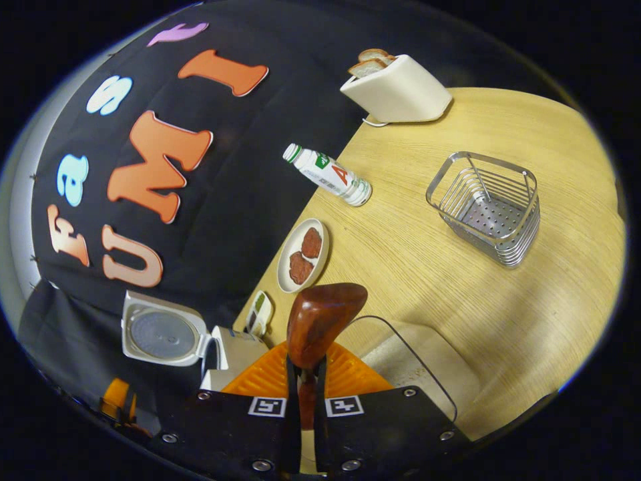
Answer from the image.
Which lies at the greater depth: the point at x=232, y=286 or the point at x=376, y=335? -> point at x=232, y=286
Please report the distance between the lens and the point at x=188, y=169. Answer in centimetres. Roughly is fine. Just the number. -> 53
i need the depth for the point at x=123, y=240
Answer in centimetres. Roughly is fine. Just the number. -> 52
